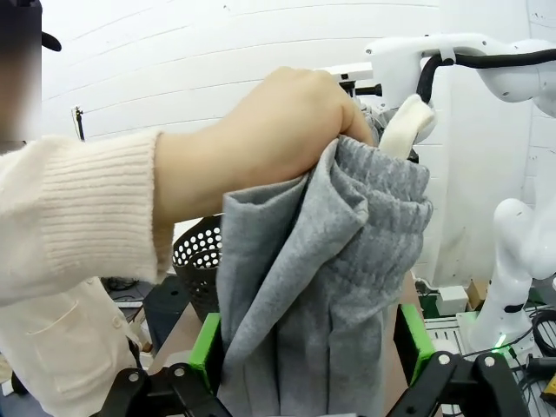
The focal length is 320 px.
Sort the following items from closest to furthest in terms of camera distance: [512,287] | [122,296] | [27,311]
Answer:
[27,311]
[512,287]
[122,296]

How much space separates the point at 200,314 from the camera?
670 millimetres

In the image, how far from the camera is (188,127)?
176.1 centimetres

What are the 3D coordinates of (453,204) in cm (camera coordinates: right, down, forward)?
(99.8, -4.3, 158.1)

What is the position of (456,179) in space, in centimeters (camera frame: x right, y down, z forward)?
(99.2, -18.1, 152.8)

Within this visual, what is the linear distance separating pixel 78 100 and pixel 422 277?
2.607m

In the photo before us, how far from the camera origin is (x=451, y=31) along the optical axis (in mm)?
1295

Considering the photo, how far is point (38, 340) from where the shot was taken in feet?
1.301

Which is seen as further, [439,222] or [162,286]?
[439,222]

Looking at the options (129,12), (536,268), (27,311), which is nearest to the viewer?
(27,311)

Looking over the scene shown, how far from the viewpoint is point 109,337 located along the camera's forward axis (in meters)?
0.540

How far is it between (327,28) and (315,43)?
107 mm

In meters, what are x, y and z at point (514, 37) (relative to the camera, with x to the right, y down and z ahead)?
(1.360, -0.995, 1.205)

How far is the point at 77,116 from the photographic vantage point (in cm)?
148.9

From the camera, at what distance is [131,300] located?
215.8cm

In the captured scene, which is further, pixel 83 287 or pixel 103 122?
pixel 103 122

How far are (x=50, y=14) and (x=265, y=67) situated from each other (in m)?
1.791

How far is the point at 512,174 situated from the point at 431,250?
0.682 metres

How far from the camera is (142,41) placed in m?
1.599

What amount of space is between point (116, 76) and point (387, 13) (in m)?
1.662

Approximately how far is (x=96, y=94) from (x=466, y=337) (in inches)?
92.28

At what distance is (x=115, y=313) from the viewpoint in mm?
590

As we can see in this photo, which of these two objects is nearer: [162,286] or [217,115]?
[162,286]
